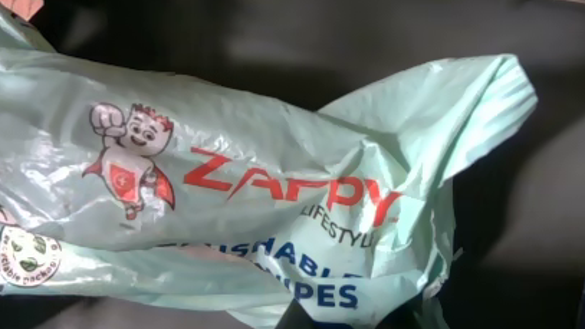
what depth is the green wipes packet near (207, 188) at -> Approximately 8 cm
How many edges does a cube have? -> Twelve edges
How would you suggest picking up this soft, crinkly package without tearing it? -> Grip gently around its middle
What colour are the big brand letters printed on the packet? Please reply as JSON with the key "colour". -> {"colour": "red"}
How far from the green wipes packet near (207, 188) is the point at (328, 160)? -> Approximately 2 cm
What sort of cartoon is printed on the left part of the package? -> It's a smiling superhero-style character with a raised fist and a cape.
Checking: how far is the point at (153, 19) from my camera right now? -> Approximately 11 cm
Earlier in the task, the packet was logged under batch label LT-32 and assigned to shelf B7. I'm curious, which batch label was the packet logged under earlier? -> The packet was logged under batch label LT-32.
